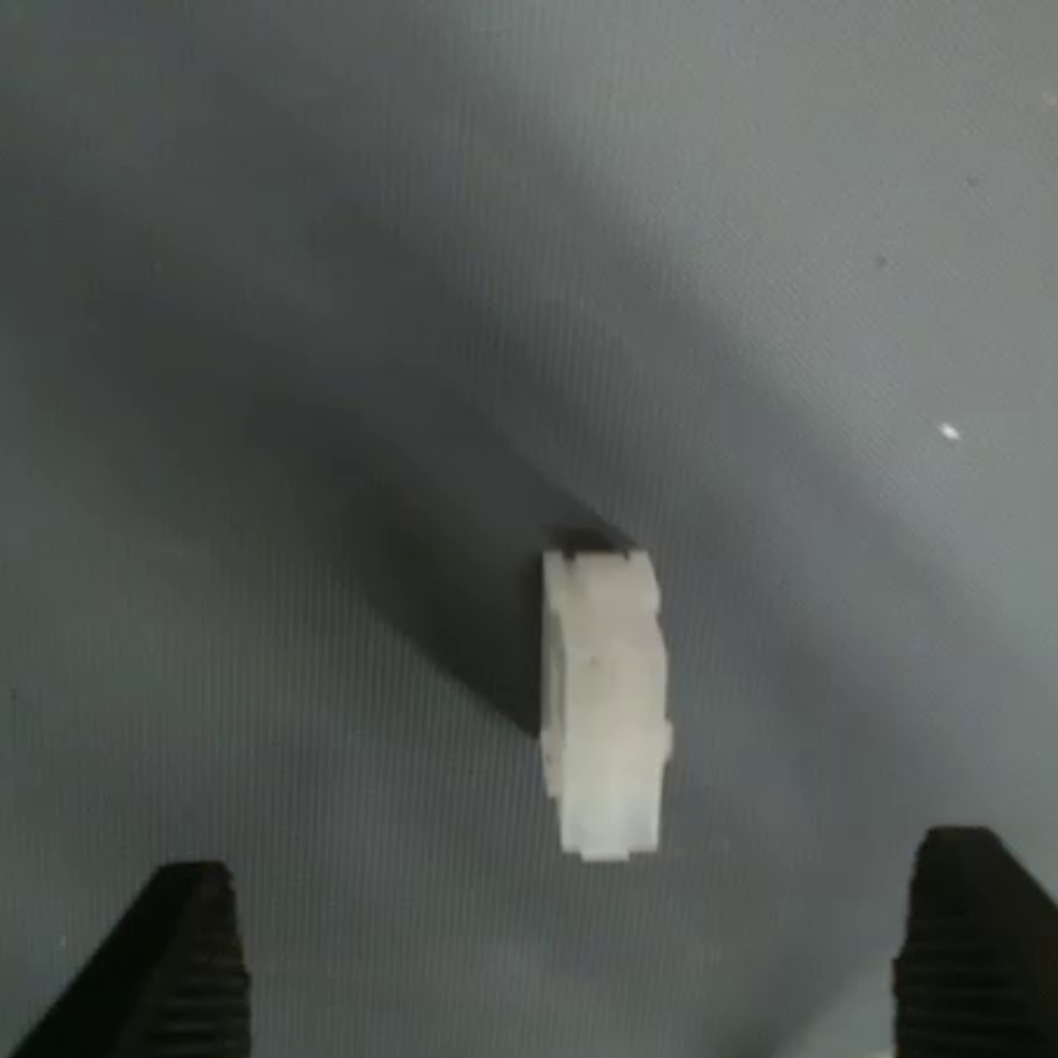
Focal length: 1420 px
[INFO] longest extent of the white terminal near (602, 698): 3.3 cm
[INFO] lens-to-white terminal near (602, 698) distance: 13.7 cm
